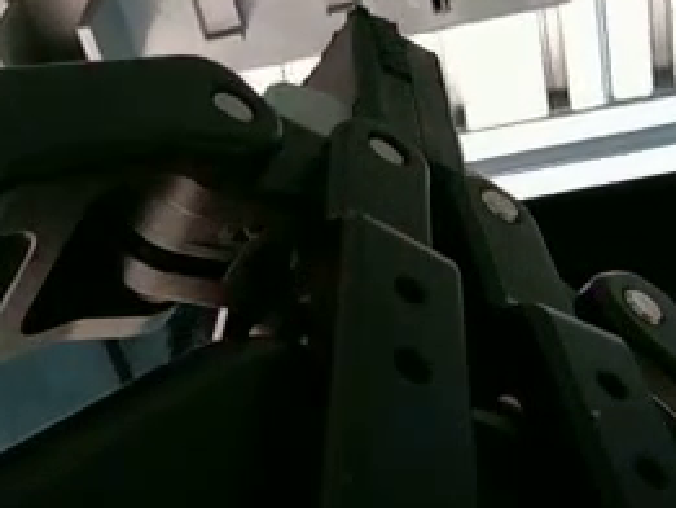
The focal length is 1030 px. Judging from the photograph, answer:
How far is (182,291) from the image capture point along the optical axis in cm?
11.5

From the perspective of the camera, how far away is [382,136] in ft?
0.41

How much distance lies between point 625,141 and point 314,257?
1.052 ft

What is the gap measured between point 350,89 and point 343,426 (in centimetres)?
7.3

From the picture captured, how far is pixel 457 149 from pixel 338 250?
0.05 m

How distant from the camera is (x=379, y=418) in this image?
3.20 inches

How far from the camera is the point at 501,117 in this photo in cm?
39.3

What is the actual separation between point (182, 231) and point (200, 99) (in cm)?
1.5

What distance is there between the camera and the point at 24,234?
100 mm

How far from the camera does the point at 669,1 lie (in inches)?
14.37

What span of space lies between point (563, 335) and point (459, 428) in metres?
0.02

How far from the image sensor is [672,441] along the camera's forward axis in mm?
96

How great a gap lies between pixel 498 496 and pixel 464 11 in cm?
28.9

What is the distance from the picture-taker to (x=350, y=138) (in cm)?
12.1

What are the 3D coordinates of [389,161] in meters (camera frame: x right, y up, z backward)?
(0.006, 0.011, -0.122)

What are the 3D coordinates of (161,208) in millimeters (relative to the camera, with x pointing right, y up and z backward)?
(-19, 5, -111)

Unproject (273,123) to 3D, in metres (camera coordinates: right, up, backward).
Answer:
(-0.007, 0.015, -0.117)

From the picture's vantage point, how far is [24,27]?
349 millimetres
